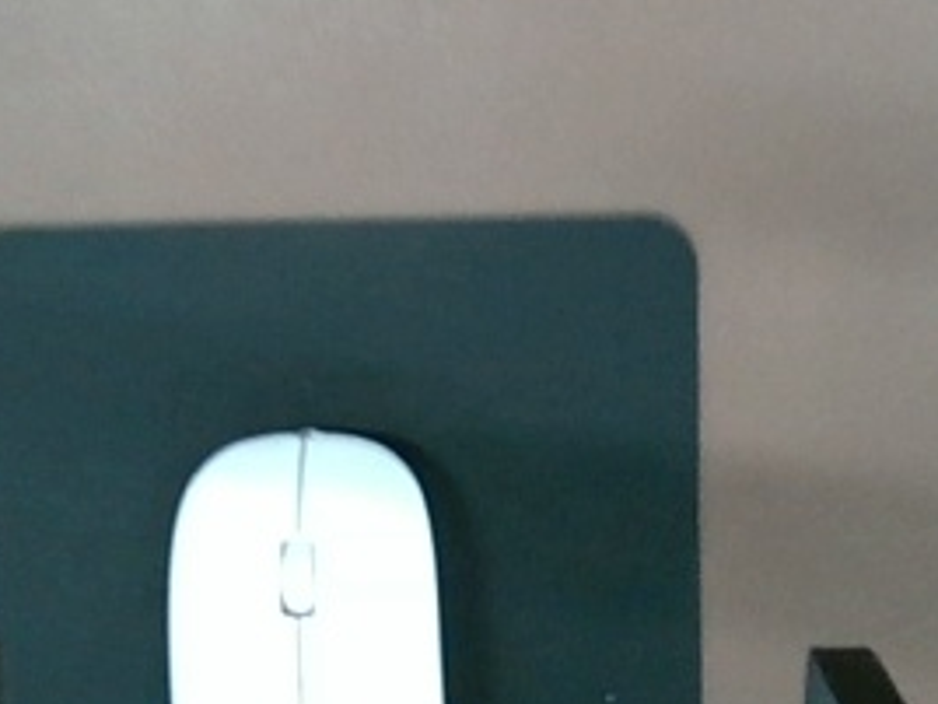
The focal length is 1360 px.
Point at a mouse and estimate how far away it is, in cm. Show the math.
Location: (306, 576)
Edge pixels: (169, 688), (441, 674)
Size in pixels = sqrt((441 - 169)**2 + (688 - 674)**2) = 272 px
Physical size ~ 5.7 cm
Distance = focal length * physical size / size in pixels = 1360 * 5.7 / 272 = 28.5 cm
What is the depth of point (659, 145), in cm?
28.5
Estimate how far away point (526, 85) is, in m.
0.286
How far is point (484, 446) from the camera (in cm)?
29.5
